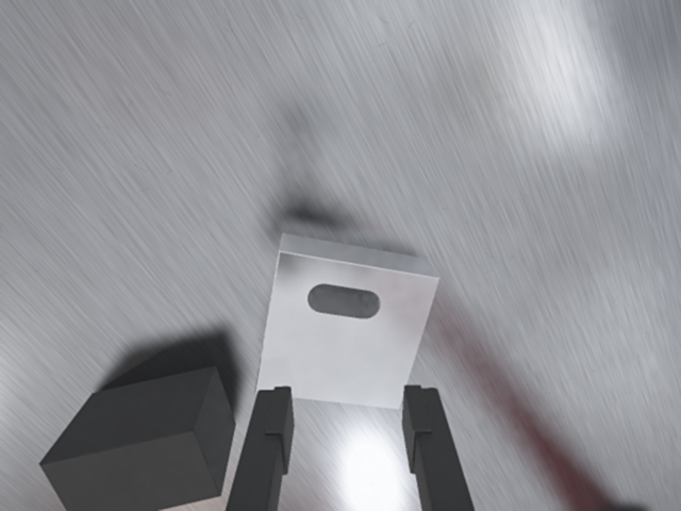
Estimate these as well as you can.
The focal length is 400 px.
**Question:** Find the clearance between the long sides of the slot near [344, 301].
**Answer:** approx. 18 mm

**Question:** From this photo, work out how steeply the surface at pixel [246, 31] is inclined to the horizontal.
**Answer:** approx. 0°

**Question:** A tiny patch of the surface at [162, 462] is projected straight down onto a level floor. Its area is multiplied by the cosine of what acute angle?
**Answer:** approx. 0°

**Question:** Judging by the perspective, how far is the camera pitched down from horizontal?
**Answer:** approx. 70°

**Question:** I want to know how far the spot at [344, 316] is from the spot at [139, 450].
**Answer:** approx. 133 mm

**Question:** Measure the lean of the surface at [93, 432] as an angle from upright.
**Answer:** approx. 0°

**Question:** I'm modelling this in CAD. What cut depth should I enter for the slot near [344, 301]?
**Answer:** approx. 34 mm

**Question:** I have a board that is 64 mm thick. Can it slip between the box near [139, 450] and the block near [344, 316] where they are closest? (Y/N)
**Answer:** N

